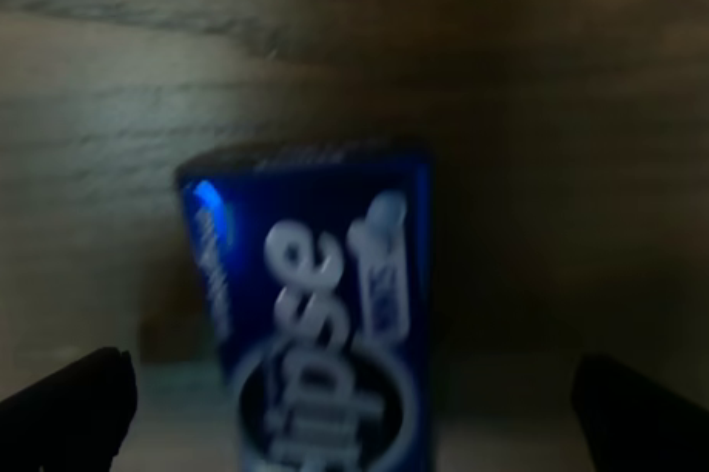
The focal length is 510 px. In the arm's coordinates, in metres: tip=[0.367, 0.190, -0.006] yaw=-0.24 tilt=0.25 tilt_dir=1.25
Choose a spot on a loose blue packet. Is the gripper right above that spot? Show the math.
Loose blue packet: pixel (316, 301)
Spot straight below the gripper: (361, 354)
Offset right in the picture ≈ -0.008 m
Offset up in the picture ≈ 0.020 m
Picture right, in the arm's axes = (cos(yaw), sin(yaw)) = (cos(-0.24), sin(-0.24)) = (0.971, -0.238)
Picture up, in the arm's axes = (-sin(yaw), cos(yaw)) = (0.238, 0.971)
Move = offset right · picture right + offset up · picture up = -0.008 · (0.971, -0.238) + 0.020 · (0.238, 0.971) = (-0.003, 0.021) m
New position = tip + move = (0.367, 0.190) + (-0.003, 0.021) = (0.364, 0.211) m
Distance to move = √((-0.003)² + 0.021²) = 0.021 m
Lined up (within 0.02 m)? 0.021 ≥ 0.02, so no
